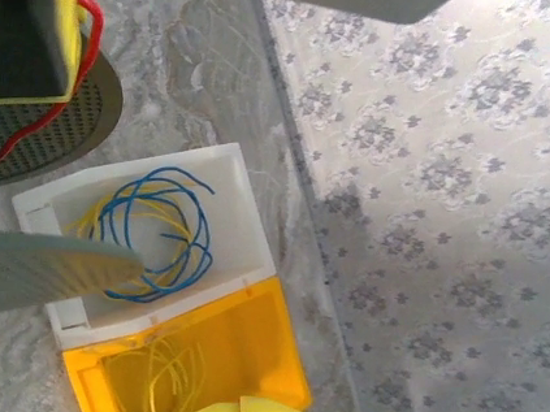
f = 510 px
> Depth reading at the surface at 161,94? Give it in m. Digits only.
0.493
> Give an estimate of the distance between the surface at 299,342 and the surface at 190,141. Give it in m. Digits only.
0.246
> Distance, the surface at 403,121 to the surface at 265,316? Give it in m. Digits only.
0.232
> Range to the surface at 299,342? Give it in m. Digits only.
0.553
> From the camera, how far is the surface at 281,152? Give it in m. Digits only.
0.585
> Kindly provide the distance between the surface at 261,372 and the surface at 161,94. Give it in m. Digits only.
0.285
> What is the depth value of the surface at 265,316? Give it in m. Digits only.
0.450
